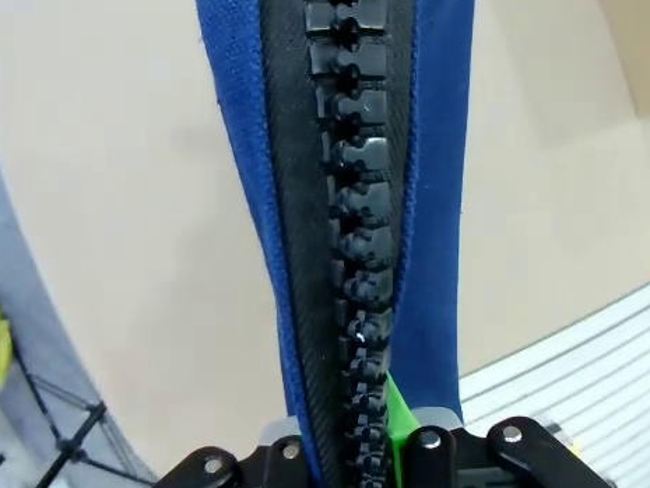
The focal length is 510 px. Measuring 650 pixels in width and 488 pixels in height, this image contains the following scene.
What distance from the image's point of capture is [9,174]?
0.33 meters

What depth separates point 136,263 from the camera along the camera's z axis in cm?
34.8

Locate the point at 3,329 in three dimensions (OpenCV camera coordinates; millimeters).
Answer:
(-838, 219, 1126)

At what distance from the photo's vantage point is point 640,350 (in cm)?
54.7

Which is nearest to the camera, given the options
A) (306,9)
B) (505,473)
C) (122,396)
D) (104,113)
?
(306,9)

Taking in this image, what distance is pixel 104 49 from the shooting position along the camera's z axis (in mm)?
321

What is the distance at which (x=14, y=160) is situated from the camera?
1.076ft

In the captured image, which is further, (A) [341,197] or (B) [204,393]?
(B) [204,393]

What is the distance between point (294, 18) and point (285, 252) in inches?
1.48

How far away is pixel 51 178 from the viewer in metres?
0.33

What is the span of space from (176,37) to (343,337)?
0.30 meters

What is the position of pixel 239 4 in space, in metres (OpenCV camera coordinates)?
(-0.014, -0.038, 0.074)

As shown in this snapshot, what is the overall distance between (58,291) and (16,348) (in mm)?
1075

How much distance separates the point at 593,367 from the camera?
1.783ft

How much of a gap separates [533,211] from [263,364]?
0.23 meters

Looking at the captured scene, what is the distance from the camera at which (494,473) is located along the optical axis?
0.333 ft

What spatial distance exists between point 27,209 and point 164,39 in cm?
16.0

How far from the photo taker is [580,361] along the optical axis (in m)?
0.54

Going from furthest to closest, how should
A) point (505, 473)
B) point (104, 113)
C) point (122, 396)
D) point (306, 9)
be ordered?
point (122, 396), point (104, 113), point (505, 473), point (306, 9)

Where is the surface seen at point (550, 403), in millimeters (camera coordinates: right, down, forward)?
(268, 192, 546)

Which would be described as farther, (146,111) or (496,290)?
(496,290)

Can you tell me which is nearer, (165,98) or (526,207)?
(165,98)

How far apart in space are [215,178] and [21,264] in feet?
3.52
